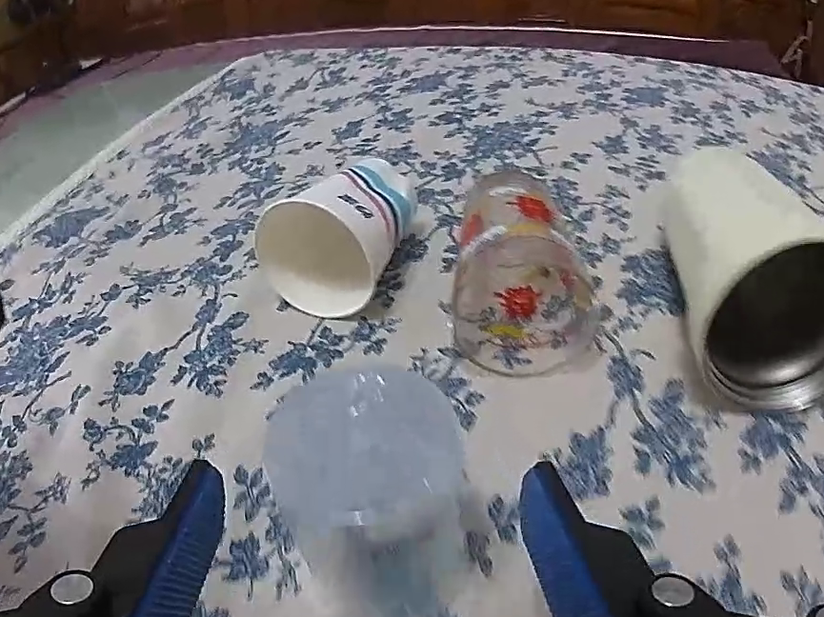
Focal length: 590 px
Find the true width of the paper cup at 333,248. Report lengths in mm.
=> 66 millimeters
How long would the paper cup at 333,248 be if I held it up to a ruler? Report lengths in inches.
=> 3.9 inches
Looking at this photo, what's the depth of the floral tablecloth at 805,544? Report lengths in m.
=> 0.175 meters
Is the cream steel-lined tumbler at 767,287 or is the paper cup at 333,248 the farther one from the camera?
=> the paper cup
